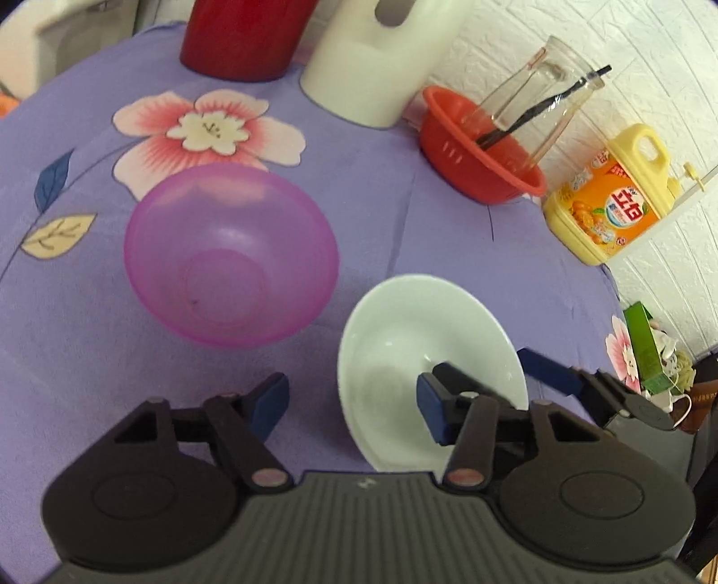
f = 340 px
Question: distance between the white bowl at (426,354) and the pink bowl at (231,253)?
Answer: ~12.7 centimeters.

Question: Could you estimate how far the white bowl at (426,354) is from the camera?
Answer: ~18.8 centimeters.

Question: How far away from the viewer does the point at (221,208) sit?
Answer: ~16.4 centimeters.

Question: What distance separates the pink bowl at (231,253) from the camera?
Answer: ~18.1 centimeters.

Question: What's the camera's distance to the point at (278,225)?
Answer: ~17.5 centimeters.

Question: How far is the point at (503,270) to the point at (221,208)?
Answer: ~26.3 centimeters.

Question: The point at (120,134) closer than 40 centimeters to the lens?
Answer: Yes.

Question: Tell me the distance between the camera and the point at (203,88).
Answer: ~24.2 centimeters.

